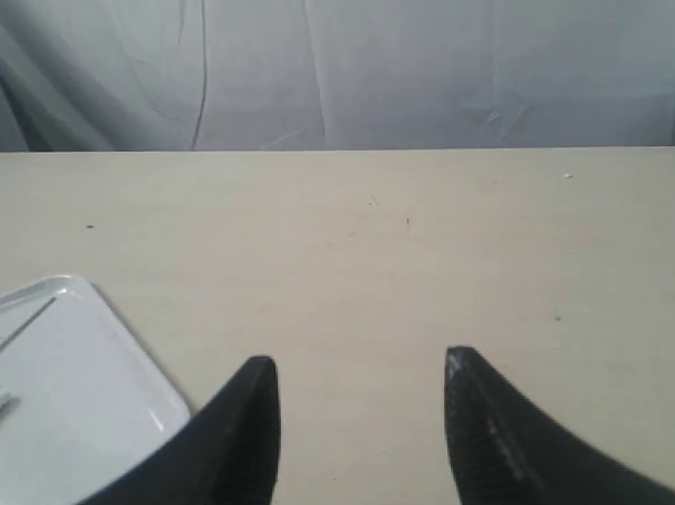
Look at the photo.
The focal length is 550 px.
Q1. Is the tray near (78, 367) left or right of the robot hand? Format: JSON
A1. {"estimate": "left"}

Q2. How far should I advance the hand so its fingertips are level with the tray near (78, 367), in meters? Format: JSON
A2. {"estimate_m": 0.236}

